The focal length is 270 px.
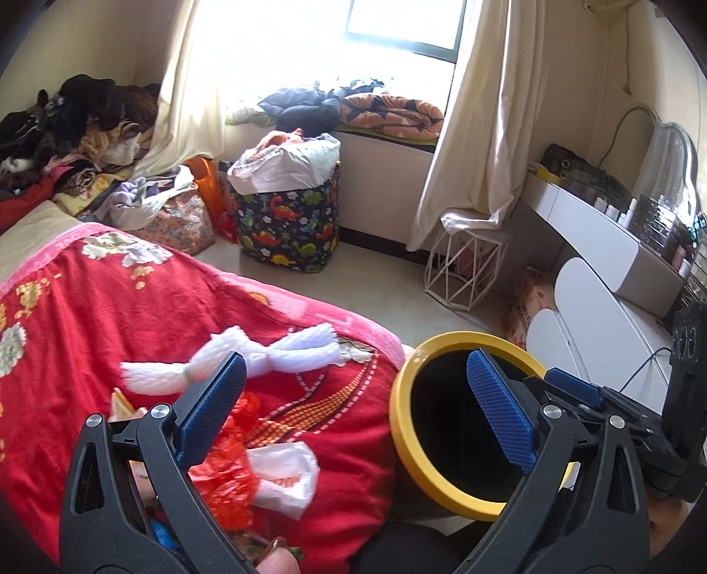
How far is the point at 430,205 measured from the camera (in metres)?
1.199

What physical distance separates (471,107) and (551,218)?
0.593 m

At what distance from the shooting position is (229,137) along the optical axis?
1388 millimetres

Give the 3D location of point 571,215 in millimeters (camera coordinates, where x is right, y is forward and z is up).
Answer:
(705, 652, 212)

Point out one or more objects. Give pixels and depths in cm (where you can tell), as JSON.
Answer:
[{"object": "white plastic bag", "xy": [290, 477], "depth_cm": 15.7}, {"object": "red blanket", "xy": [133, 318], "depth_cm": 27.6}, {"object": "white foam net", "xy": [248, 358]}, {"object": "dinosaur-print basket", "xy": [287, 225], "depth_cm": 112.9}]

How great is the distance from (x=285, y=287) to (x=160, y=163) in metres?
1.044

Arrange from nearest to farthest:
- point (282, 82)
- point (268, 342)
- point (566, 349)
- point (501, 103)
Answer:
1. point (268, 342)
2. point (566, 349)
3. point (501, 103)
4. point (282, 82)

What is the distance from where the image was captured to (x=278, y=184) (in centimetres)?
100.9

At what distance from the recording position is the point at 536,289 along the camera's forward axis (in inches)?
38.71

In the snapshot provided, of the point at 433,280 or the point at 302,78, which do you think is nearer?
the point at 433,280

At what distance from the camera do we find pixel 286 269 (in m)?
1.311

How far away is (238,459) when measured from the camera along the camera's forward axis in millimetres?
145

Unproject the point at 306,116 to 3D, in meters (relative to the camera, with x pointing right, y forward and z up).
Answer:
(-0.238, 1.196, 0.843)

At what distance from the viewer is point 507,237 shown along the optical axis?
1.065 meters

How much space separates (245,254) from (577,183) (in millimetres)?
1686

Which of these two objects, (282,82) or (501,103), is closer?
(501,103)

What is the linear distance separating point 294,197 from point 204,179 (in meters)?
0.652

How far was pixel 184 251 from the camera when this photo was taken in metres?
1.192
